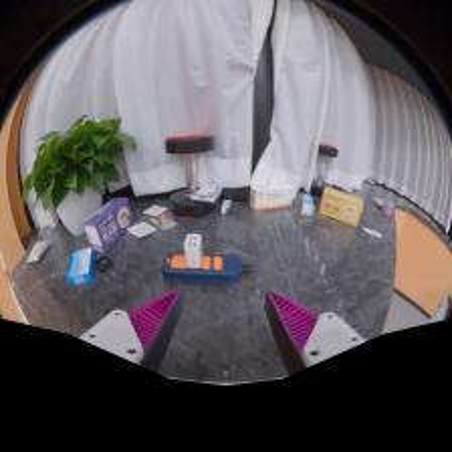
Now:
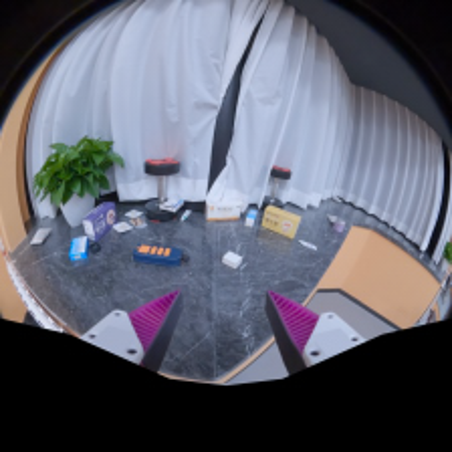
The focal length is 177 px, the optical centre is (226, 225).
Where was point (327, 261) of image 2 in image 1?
[393, 250]
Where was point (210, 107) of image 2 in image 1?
[246, 70]
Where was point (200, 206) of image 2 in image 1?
[244, 194]
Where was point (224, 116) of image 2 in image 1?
[261, 83]
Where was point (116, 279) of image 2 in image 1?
hidden
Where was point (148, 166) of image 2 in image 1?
[170, 143]
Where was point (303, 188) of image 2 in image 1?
[347, 169]
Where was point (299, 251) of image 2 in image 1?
[368, 241]
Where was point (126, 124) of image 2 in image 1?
[136, 95]
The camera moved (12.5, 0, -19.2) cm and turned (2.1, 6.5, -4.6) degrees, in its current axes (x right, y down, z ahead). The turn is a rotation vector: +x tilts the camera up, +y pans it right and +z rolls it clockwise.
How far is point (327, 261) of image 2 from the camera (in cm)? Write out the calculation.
In image 1: (393, 250)
Lens distortion: too large to triangulate
Depth by eye ≈ 67.2 cm
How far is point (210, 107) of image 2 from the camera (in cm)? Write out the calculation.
In image 1: (246, 70)
Lens distortion: too large to triangulate
Depth by eye ≈ 62.6 cm
